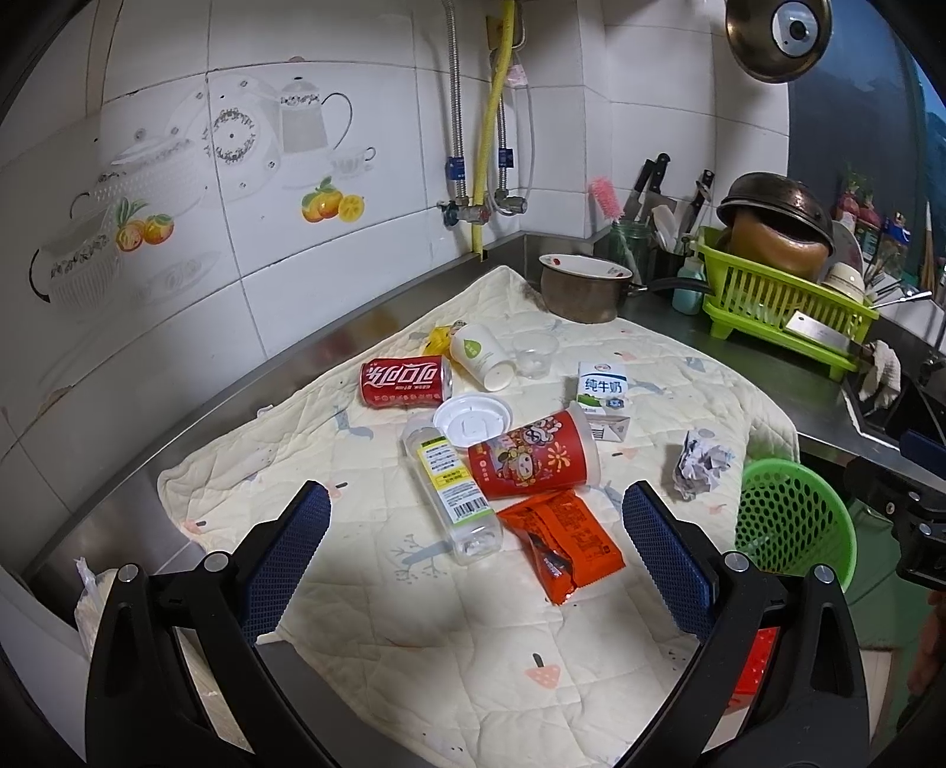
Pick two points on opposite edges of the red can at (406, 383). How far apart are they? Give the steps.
Actual span ≈ 5.9 cm
Edges: (405, 358), (407, 406)
Apparent span = √((407 - 405)² + (406 - 358)²) = 48 px
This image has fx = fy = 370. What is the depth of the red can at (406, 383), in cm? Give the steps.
Depth = focal length · actual span / apparent span = 370 · 5.9 / 48 = 45.5 cm
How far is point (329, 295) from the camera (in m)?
0.442
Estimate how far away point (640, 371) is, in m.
0.517
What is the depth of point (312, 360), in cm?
42.0
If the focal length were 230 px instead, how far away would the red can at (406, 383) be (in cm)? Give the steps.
Depth = focal length · actual span / apparent span = 230 · 5.9 / 48 = 28.3 cm
